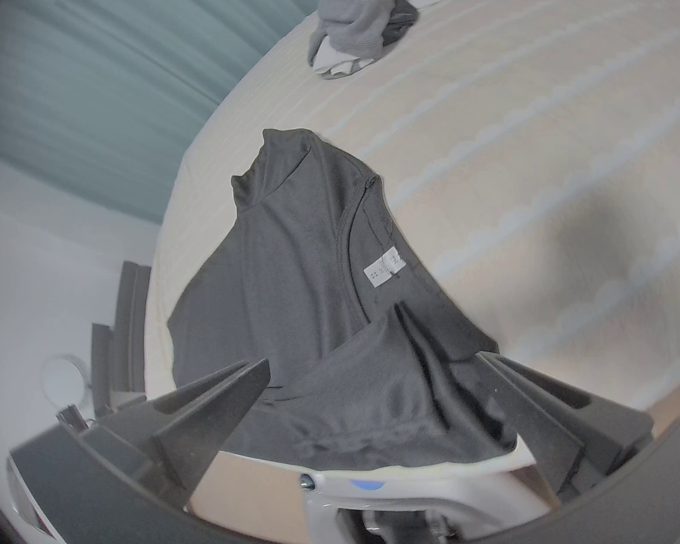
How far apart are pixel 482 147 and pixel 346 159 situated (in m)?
0.140

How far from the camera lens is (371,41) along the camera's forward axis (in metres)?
0.218

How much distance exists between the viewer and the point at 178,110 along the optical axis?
1138 millimetres

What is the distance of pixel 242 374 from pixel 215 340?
0.320 metres

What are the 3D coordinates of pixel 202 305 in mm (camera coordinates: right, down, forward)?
(-260, 67, 396)

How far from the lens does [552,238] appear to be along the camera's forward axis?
4.24 inches

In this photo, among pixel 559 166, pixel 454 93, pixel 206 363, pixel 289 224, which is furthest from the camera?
pixel 206 363

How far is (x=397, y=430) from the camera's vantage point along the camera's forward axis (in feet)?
0.469

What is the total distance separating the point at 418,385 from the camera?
0.461ft

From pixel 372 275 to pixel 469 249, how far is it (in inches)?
3.14

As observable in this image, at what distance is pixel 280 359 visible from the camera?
0.238 metres

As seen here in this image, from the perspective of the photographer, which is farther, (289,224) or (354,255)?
(289,224)

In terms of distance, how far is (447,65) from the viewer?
17.5 centimetres

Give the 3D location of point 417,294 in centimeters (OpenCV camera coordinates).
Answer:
(5.7, 1.7, 16.3)

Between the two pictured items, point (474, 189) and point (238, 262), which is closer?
point (474, 189)

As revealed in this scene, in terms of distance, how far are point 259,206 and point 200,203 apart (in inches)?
14.85

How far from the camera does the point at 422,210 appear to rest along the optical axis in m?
0.172

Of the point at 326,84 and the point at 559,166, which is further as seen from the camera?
the point at 326,84

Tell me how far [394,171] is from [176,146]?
6.539 feet

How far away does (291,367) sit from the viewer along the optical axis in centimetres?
22.4

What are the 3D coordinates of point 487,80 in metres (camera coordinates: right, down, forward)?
(0.142, -0.187, 0.145)

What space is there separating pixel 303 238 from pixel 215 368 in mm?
264

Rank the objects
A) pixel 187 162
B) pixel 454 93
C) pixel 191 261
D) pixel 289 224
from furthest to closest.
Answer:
pixel 187 162 > pixel 191 261 > pixel 289 224 > pixel 454 93
